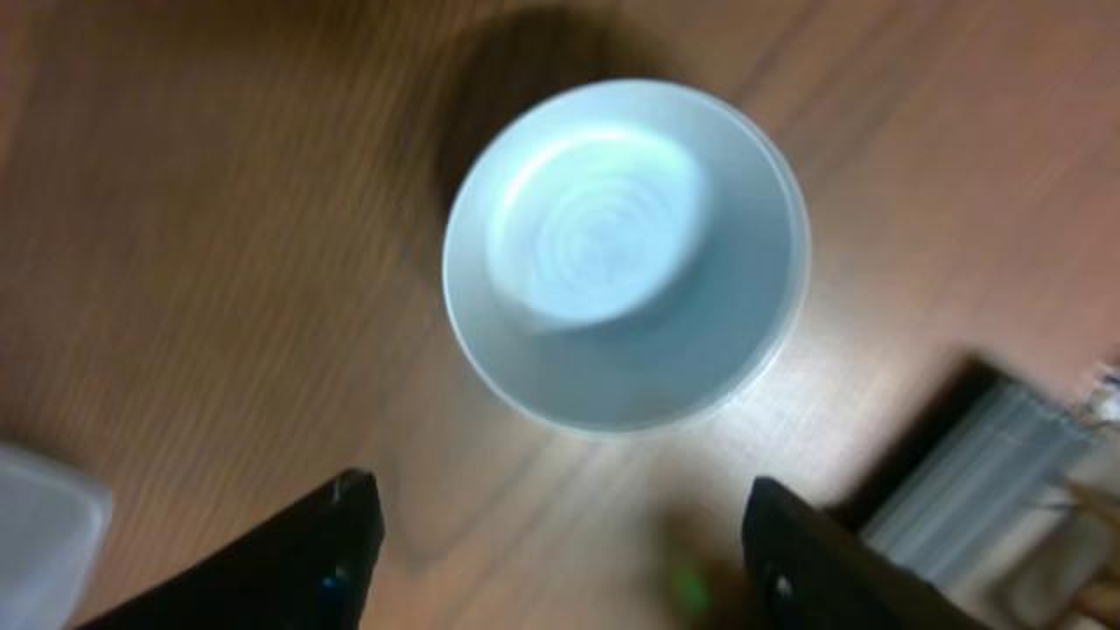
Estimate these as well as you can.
Tell me if the white bowl at pixel (627, 242) would slide into a 260 mm opening without touching the sides. Write 1 for yes and 0 for no. Answer: 1
Tell me how far into the scene the white bowl at pixel (627, 242) sits, measured from the camera. (in millimeters) Answer: 231
